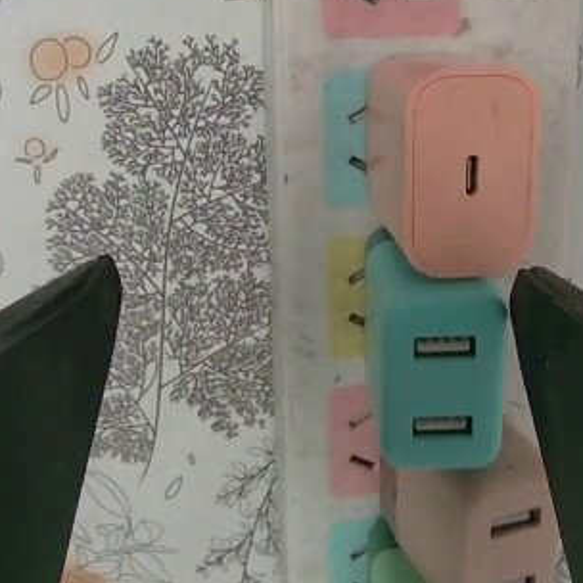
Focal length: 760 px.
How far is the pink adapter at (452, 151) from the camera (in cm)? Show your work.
Real size ≈ 4.4 cm
Edge pixels: (450, 277), (455, 59)
Size in pixels = sqrt((455 - 450)^2 + (277 - 59)^2) = 218 px
Distance from the camera = focal length * real size / size in pixels = 760 * 4.4 / 218 = 15.3 cm
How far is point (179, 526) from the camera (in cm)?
23.9
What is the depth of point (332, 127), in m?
0.186
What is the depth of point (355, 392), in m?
0.203
